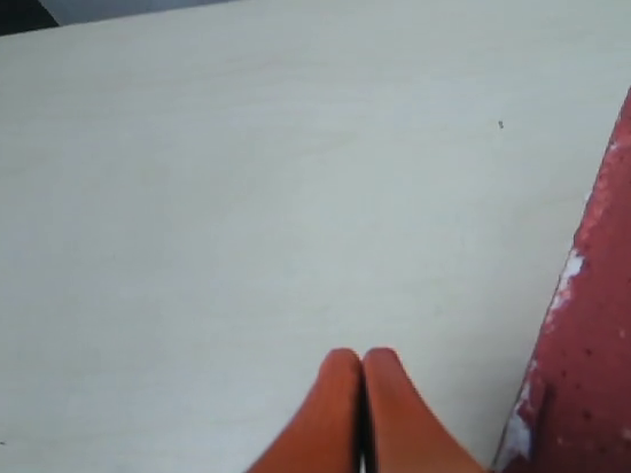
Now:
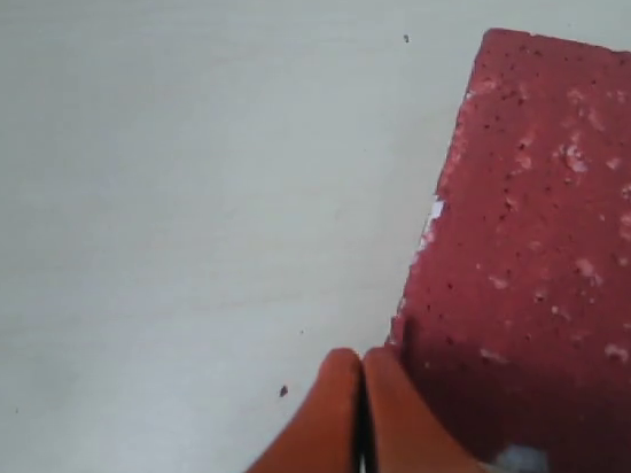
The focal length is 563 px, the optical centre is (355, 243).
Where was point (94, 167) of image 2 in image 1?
[179, 256]
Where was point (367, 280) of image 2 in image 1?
[477, 386]
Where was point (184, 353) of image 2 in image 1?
hidden
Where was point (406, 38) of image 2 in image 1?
[501, 124]
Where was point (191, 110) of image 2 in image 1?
[279, 197]
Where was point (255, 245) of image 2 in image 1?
[348, 342]
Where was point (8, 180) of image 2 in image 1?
[91, 270]
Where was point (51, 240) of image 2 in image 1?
[131, 334]
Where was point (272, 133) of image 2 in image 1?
[364, 221]
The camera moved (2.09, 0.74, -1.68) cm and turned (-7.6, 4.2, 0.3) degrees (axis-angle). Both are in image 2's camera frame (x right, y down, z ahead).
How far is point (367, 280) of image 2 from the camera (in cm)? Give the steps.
Match in image 1: (477, 386)
Lens distortion: small
Without the rotation = (477, 386) rotated by (7.6, -4.2, -0.3) degrees = (432, 307)
Parallax in x = 432 - 367 = 65 px
Pixels from centre = 432 - 355 = 77 px
Depth = (focal length · move right - pixels from centre · move ahead) / parallax = (563 · 2.09 - 77 · (-1.68)) / 65 = (1176.67 - (-129.36)) / 65 = 1306.03 / 65 = 20.1 cm
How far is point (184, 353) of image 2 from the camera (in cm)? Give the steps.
Match in image 1: hidden, so can't triangulate
Estimated depth ≈ 20.2 cm
